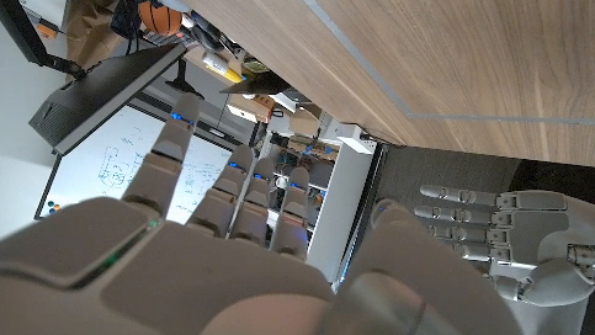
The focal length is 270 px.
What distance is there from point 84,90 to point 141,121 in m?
1.259

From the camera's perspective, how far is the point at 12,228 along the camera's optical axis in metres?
1.665

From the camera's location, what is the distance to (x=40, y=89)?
1.697 meters

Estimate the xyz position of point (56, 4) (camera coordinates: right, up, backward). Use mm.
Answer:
(-1136, 706, -1300)

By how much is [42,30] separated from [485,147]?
221.4cm

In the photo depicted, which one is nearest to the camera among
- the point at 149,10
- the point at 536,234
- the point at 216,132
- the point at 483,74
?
the point at 536,234

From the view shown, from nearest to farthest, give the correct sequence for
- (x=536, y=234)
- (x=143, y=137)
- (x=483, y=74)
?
(x=536, y=234)
(x=483, y=74)
(x=143, y=137)

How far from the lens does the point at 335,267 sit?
2.224 m

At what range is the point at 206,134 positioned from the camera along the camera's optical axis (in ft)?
7.195

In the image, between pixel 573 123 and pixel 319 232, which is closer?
pixel 573 123

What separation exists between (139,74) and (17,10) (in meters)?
0.294

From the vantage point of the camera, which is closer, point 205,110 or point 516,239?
point 516,239

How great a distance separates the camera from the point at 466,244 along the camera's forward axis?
372 mm

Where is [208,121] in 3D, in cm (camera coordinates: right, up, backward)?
(-75.1, 35.7, -231.0)

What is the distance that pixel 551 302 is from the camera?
29.8cm

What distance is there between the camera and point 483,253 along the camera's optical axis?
354 mm

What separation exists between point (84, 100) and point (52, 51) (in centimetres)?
146.3

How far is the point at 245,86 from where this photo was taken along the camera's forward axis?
37.67 inches

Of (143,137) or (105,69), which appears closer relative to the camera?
(105,69)

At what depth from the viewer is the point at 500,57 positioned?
0.393 m

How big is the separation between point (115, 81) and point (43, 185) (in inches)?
63.61

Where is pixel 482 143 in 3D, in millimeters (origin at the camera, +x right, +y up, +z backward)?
(449, 53, -672)

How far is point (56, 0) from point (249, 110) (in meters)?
0.967
